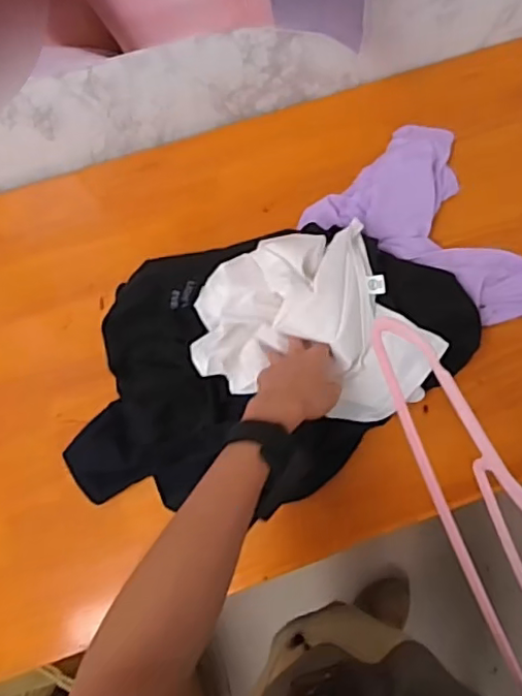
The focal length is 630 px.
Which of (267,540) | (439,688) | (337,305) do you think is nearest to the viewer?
(439,688)

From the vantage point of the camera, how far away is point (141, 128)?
2.843ft

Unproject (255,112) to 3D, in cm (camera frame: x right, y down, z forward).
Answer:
(-0.4, -33.9, 87.9)

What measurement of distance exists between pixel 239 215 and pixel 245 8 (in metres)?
0.254

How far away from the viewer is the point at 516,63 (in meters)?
0.862

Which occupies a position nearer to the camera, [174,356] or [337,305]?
[337,305]

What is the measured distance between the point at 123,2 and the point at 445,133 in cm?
43.5

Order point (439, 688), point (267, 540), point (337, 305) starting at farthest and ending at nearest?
1. point (267, 540)
2. point (337, 305)
3. point (439, 688)

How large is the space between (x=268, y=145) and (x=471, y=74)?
1.064ft

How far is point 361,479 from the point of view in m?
0.732

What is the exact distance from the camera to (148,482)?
2.489 ft

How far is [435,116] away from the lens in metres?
0.873

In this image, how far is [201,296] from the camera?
2.429 ft

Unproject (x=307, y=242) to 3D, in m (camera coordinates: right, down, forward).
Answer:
(0.055, -0.118, 0.679)

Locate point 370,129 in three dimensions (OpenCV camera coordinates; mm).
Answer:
(160, -314, 863)

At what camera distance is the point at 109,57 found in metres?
0.745

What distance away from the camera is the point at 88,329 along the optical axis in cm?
83.2

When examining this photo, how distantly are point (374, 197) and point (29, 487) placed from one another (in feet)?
1.787

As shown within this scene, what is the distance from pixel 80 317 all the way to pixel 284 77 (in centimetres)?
41.8

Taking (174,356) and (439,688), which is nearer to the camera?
(439,688)

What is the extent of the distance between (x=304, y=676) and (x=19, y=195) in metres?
0.690

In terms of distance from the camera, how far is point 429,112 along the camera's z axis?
0.874 m
